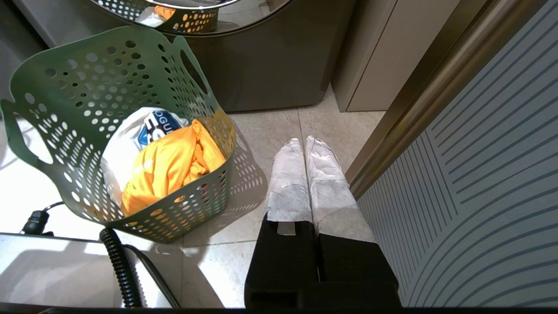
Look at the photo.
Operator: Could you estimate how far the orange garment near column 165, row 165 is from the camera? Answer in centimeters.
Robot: About 60.7 centimeters
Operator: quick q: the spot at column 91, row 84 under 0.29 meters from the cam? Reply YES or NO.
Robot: NO
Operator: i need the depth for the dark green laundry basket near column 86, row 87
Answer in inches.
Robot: About 23.9 inches
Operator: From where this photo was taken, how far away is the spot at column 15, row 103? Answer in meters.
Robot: About 0.474 meters
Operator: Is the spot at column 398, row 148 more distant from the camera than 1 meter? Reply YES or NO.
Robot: NO
